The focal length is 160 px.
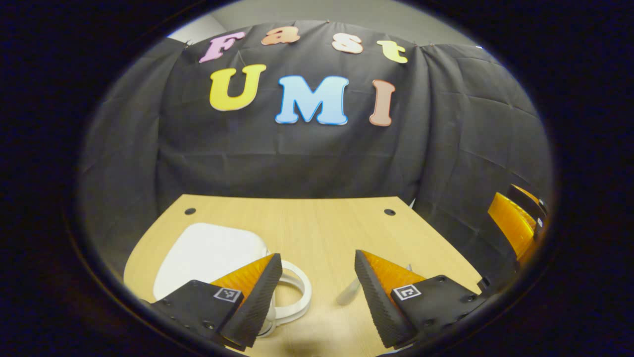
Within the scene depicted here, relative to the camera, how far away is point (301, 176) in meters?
0.988

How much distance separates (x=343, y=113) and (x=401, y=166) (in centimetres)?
58.1

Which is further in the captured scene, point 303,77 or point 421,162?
point 421,162

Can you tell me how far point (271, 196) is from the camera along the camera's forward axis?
3.294ft

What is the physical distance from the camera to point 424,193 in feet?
3.107

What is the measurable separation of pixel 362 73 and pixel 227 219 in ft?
4.098

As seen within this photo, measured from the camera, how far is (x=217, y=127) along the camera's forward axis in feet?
2.665

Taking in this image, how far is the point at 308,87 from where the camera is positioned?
811 millimetres

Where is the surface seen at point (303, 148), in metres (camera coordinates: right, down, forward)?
(-0.085, -0.232, 0.936)

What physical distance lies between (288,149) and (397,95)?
2.868 feet

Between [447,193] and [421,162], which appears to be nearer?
[447,193]

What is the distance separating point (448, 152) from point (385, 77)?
728 millimetres

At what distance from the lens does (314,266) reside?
1.356 feet

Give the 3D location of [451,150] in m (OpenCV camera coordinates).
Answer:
(0.836, -0.226, 0.706)

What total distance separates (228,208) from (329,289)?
0.577m

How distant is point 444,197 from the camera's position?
76.8 centimetres

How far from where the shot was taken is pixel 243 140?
868mm

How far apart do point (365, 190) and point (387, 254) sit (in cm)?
62.5

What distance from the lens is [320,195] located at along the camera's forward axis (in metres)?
1.039

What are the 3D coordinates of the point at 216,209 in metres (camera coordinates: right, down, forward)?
(-0.461, 0.141, 0.613)

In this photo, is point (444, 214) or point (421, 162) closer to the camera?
point (444, 214)
